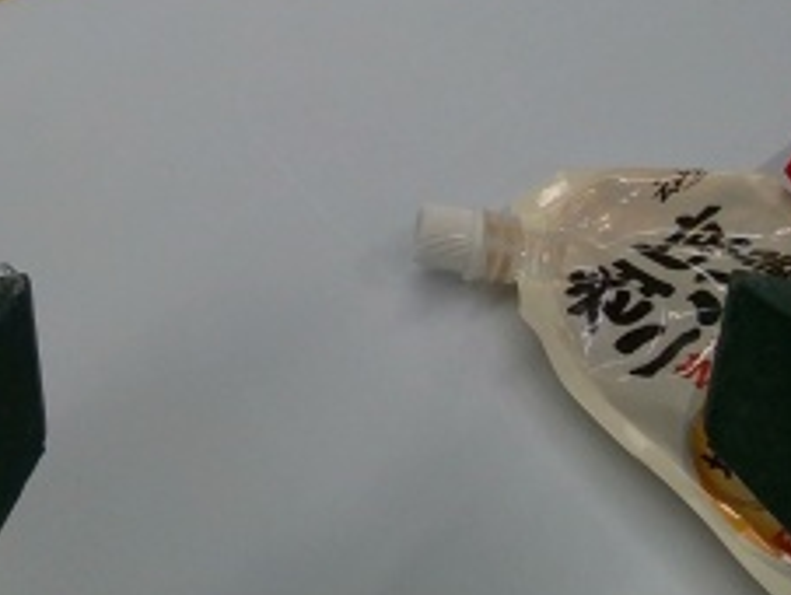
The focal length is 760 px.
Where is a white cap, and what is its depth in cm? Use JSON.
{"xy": [453, 225], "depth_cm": 20.2}
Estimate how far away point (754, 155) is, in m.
0.23
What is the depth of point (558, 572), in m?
0.16
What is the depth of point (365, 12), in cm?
32.3
